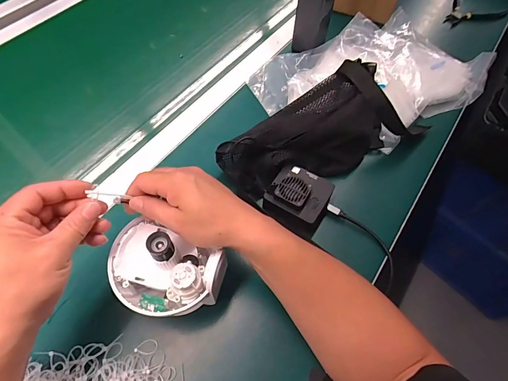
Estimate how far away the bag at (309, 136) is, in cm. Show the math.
Edge pixels: (236, 188), (382, 90)
Actual size: about 25.6 cm
Size in the image = sqrt((382 - 236)^2 + (188 - 90)^2) = 176 px
Focal length: about 320 px
Distance = focal length * actual size / size in the image = 320 * 25.6 / 176 = 46.5 cm
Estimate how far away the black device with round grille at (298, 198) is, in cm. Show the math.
Edge pixels: (272, 181), (325, 214)
Actual size: about 8.4 cm
Size in the image = sqrt((325 - 272)^2 + (214 - 181)^2) = 62 px
Distance = focal length * actual size / size in the image = 320 * 8.4 / 62 = 43.4 cm
